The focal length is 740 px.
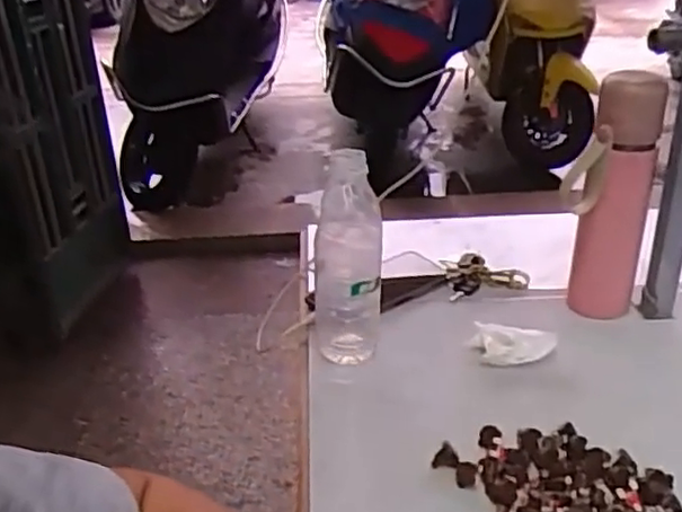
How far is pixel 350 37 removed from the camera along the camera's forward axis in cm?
275.7

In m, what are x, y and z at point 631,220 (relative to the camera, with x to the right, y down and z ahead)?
(0.296, -0.036, 0.747)

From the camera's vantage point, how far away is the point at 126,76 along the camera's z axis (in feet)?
8.407

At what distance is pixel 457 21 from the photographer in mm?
2738

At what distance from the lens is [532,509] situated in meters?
0.558

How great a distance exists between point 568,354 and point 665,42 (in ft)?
1.038

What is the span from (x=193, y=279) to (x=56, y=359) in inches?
19.35

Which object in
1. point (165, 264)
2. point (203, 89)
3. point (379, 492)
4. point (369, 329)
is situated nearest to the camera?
point (379, 492)

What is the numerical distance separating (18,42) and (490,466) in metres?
1.572

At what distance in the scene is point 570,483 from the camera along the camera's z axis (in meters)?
0.574

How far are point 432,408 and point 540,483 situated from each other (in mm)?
146

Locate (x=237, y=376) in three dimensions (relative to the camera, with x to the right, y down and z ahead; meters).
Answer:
(-0.267, 0.309, 1.899)

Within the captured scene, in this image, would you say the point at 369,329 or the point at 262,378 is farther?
the point at 262,378

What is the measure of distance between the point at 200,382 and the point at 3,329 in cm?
54.1

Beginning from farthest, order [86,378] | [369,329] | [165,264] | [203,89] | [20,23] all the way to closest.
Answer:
[203,89]
[165,264]
[86,378]
[20,23]
[369,329]

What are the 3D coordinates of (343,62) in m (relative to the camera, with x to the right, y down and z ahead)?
(0.008, -0.699, 2.671)

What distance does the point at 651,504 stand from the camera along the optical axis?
56.4cm

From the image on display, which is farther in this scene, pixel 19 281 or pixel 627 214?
pixel 19 281

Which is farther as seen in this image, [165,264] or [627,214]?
[165,264]

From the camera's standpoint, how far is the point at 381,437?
26.49 inches

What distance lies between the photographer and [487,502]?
584 millimetres

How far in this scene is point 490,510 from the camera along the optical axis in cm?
57.6

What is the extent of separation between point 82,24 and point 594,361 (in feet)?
5.753
